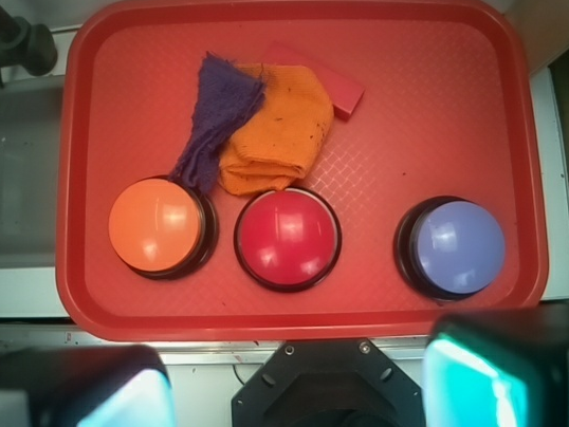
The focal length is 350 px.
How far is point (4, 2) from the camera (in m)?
0.265
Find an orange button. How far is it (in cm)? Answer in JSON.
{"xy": [159, 226], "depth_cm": 25.4}
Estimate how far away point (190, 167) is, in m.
0.257
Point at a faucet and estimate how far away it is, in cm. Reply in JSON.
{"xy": [17, 42], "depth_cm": 26.1}
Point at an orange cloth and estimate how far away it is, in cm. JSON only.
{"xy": [281, 125], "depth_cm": 26.6}
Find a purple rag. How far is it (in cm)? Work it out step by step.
Position in the image: (221, 116)
Endpoints: (177, 182), (239, 69)
Apparent size = √((239 − 177)² + (182 − 69)²) = 129 px
True size ≈ 10.3 cm
Depth = focal length × true size ÷ apparent size = 350 × 10.3 ÷ 129 = 27.9 cm
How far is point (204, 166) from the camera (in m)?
0.262
